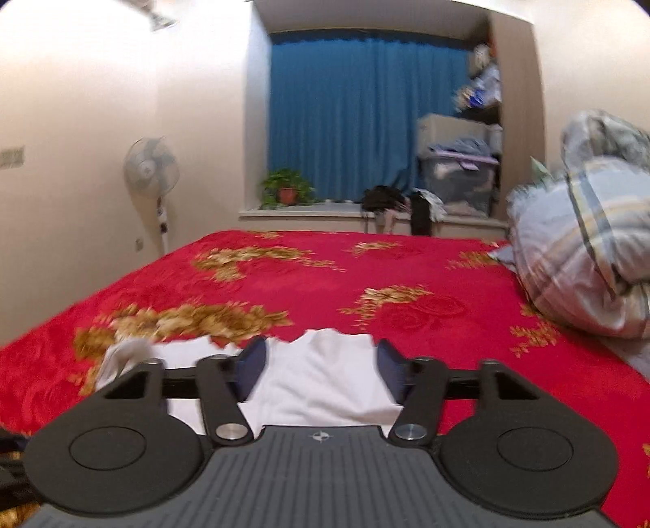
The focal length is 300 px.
Q: Estimate how far from the lens the point at (217, 215) is. Give it in meters.
A: In camera coordinates, the point at (217, 215) has a depth of 2.16m.
Q: i need the depth for the point at (128, 226)
Give it in meters.
A: Looking through the camera, the point at (128, 226) is about 1.90m away.
Q: Checking: how far is the point at (417, 71) from my camera right now, in meters?
A: From where the picture was taken, the point at (417, 71) is about 2.29m away.
